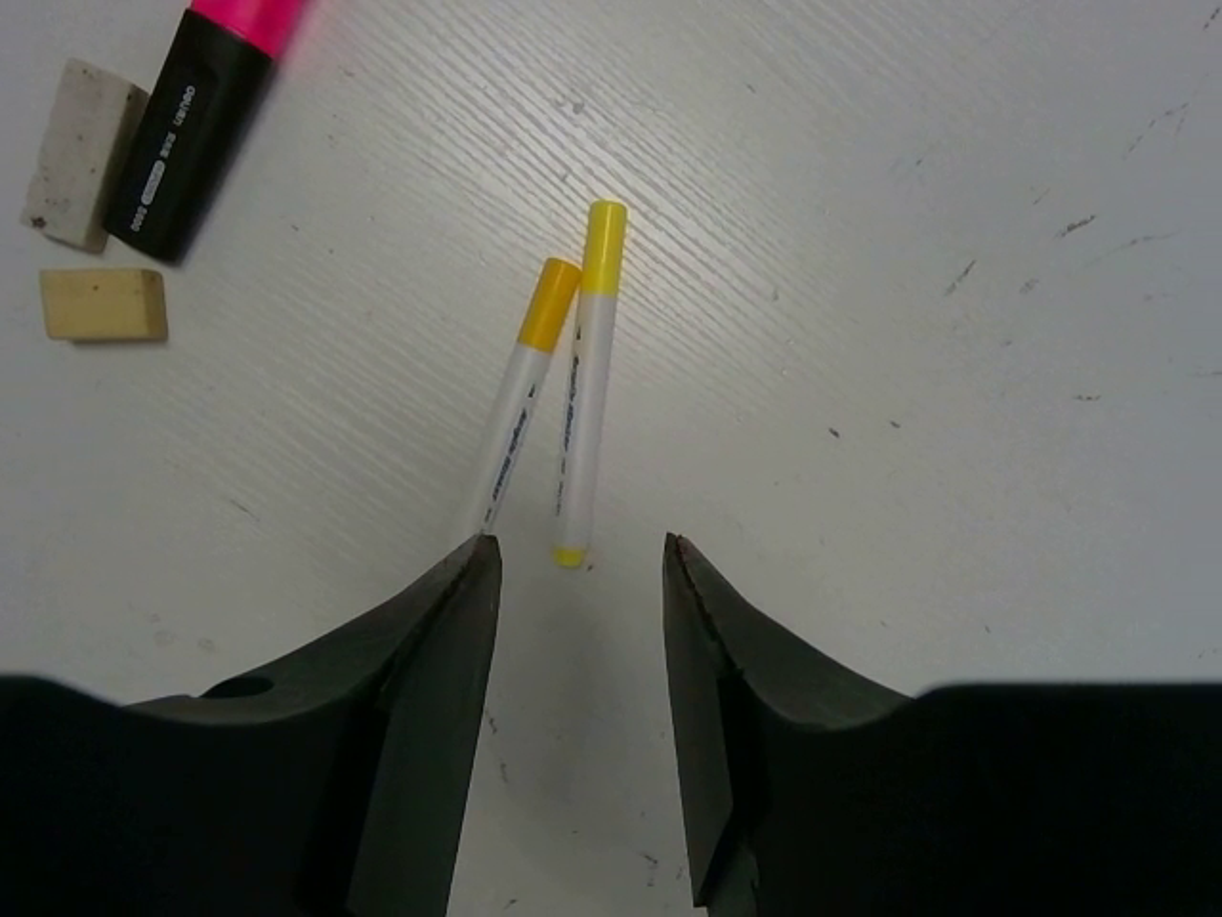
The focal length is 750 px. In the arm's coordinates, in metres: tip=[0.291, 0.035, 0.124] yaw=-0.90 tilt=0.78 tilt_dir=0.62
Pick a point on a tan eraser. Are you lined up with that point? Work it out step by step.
Tan eraser: at (86, 304)
Where the gripper would land if it went straight down: (578, 485)
Error right in the image ≈ -0.158 m
Error up in the image ≈ 0.059 m
Image right, in the arm's axes = (cos(yaw), sin(yaw)) = (cos(-0.90), sin(-0.90)) = (0.622, -0.783)
Image up, in the arm's axes = (-sin(yaw), cos(yaw)) = (0.783, 0.622)
Move = error right × image right + error up × image up = -0.158 × (0.622, -0.783) + 0.059 × (0.783, 0.622) = (-0.052, 0.160) m
Goal = tip + move = (0.291, 0.035) + (-0.052, 0.160) = (0.239, 0.195) m
Length of the move = √((-0.052)² + 0.160²) = 0.168 m
Lined up (within 0.02 m)? 0.168 ≥ 0.02, so no
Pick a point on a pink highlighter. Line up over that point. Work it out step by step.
Pink highlighter: at (226, 48)
Where the gripper would land if it went straight down: (578, 485)
Error right in the image ≈ -0.107 m
Error up in the image ≈ 0.135 m
Image right, in the arm's axes = (cos(yaw), sin(yaw)) = (cos(-0.90), sin(-0.90)) = (0.622, -0.783)
Image up, in the arm's axes = (-sin(yaw), cos(yaw)) = (0.783, 0.622)
Move = error right × image right + error up × image up = -0.107 × (0.622, -0.783) + 0.135 × (0.783, 0.622) = (0.039, 0.168) m
Goal = tip + move = (0.291, 0.035) + (0.039, 0.168) = (0.330, 0.203) m
Length of the move = √(0.039² + 0.168²) = 0.172 m
Lined up before moving (within 0.02 m)? 0.172 ≥ 0.02, so no
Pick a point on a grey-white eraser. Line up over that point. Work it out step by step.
Grey-white eraser: at (100, 106)
Where the gripper would land if it went straight down: (578, 485)
Error right in the image ≈ -0.149 m
Error up in the image ≈ 0.120 m
Image right, in the arm's axes = (cos(yaw), sin(yaw)) = (cos(-0.90), sin(-0.90)) = (0.622, -0.783)
Image up, in the arm's axes = (-sin(yaw), cos(yaw)) = (0.783, 0.622)
Move = error right × image right + error up × image up = -0.149 × (0.622, -0.783) + 0.120 × (0.783, 0.622) = (0.001, 0.191) m
Goal = tip + move = (0.291, 0.035) + (0.001, 0.191) = (0.292, 0.226) m
Length of the move = √(0.001² + 0.191²) = 0.191 m
Lined up before moving (within 0.02 m)? 0.191 ≥ 0.02, so no
